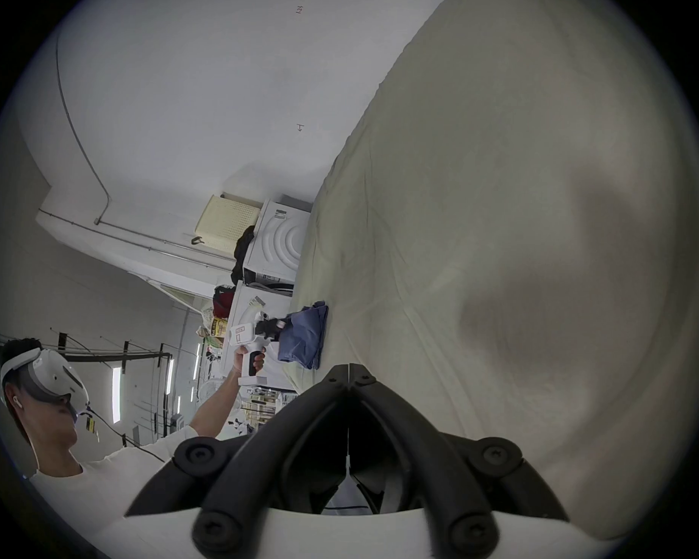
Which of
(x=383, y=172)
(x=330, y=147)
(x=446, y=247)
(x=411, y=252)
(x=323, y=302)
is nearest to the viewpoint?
(x=446, y=247)

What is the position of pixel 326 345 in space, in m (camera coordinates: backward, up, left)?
(-0.457, -0.146, 0.050)

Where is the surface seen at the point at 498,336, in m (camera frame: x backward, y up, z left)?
(-0.124, -0.040, -0.104)

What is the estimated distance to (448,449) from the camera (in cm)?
4.5

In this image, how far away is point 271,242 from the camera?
1.36m

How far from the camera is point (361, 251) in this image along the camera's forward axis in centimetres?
39.6

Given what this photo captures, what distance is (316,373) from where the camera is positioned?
1.588ft

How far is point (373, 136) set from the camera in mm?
507

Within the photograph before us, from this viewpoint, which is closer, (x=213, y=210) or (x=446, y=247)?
(x=446, y=247)

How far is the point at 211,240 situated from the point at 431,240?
1737mm

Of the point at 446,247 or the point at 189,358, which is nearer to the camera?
the point at 446,247

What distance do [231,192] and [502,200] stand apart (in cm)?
192.8

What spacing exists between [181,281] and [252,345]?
2.17 metres

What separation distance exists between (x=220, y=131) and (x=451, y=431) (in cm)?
163.7

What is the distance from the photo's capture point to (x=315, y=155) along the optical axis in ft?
3.92

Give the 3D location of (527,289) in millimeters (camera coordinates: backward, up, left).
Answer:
(-111, -7, -118)

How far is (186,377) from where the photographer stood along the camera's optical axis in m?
5.09

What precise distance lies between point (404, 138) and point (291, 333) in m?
0.54

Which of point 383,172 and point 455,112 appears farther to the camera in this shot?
point 383,172

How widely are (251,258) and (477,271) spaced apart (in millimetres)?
1337

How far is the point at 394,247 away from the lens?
0.954ft

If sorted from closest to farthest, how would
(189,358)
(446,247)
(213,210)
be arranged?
(446,247) → (213,210) → (189,358)

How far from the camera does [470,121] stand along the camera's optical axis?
6.98 inches
